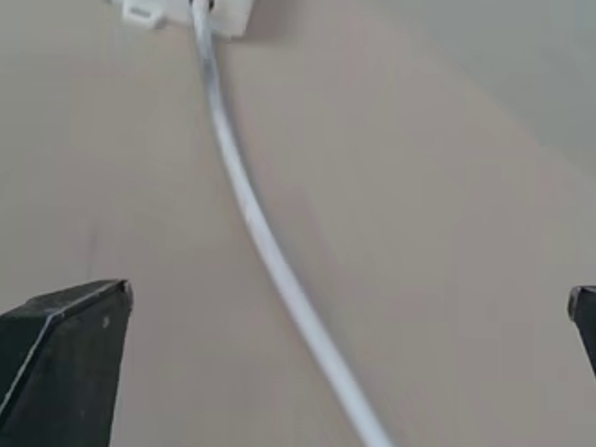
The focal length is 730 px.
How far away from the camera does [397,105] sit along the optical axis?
30.1 cm

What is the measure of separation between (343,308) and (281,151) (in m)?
0.07

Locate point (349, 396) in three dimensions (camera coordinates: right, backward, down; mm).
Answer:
(15, -207, 50)

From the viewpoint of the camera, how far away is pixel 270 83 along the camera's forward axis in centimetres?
28.4

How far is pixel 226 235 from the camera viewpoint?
232 millimetres

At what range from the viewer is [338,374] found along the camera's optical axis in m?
0.21

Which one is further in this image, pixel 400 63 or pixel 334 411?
pixel 400 63

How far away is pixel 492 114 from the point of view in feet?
1.04

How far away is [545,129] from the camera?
32.3 cm

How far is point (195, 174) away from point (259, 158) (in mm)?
25

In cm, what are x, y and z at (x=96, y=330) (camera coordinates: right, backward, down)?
(-2.5, -8.9, 1.3)

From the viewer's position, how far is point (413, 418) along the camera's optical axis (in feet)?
0.68

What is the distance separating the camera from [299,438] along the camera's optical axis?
194mm

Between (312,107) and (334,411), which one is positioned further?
(312,107)

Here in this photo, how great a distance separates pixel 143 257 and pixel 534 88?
0.21 meters

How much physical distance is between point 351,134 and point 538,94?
0.370 ft

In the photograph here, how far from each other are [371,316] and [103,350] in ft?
0.47

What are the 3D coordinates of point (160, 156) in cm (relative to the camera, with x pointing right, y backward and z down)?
(-4.6, -24.5, -2.3)

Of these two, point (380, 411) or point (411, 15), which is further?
point (411, 15)

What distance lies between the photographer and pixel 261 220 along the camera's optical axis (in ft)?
0.79

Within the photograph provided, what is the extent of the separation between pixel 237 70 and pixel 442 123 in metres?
0.09
